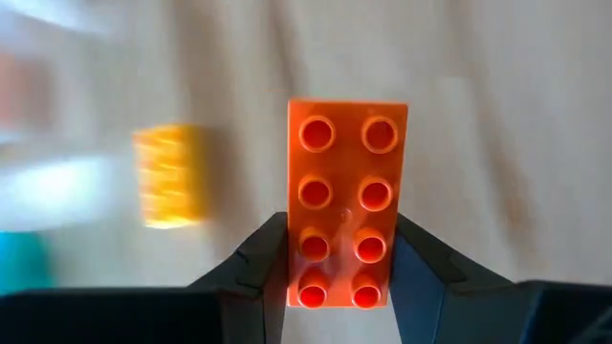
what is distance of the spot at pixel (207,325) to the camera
around 3.6 centimeters
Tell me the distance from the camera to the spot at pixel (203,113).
around 21.3 centimeters
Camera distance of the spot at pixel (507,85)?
around 16.3 centimeters
